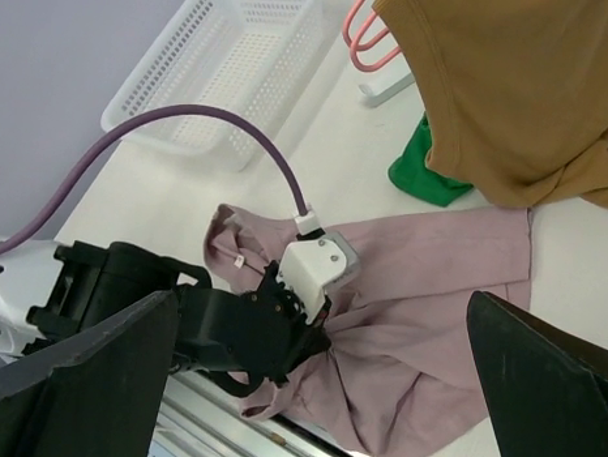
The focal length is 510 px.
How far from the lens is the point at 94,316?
0.35m

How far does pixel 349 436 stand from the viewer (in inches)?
19.98

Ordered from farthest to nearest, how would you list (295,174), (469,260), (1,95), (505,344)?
1. (1,95)
2. (295,174)
3. (469,260)
4. (505,344)

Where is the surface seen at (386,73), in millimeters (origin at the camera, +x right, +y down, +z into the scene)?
(116, -215, 704)

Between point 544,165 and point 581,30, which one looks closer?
point 581,30

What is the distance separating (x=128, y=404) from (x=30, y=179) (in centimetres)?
88.3

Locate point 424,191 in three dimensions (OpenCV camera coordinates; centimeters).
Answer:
(14.2, -4.4, 59.5)

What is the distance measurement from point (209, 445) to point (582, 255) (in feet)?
1.49

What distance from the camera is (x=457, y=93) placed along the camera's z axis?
0.38m

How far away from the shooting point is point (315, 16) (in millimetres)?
755

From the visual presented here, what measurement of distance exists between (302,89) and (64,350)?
735 millimetres

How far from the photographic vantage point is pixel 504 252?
0.54 m

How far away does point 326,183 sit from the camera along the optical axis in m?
0.69

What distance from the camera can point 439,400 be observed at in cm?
48.9

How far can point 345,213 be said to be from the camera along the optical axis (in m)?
0.65

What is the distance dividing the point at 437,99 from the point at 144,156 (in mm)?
637

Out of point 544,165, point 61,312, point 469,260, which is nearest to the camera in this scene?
point 61,312

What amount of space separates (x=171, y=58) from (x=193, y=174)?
21.1 centimetres

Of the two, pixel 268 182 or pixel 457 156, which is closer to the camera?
pixel 457 156

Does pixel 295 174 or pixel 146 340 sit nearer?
pixel 146 340

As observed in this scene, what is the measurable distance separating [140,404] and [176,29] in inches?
33.26

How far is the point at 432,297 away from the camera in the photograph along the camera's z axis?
548 mm

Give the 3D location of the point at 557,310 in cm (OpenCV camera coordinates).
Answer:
(24.9, 8.0, 48.8)
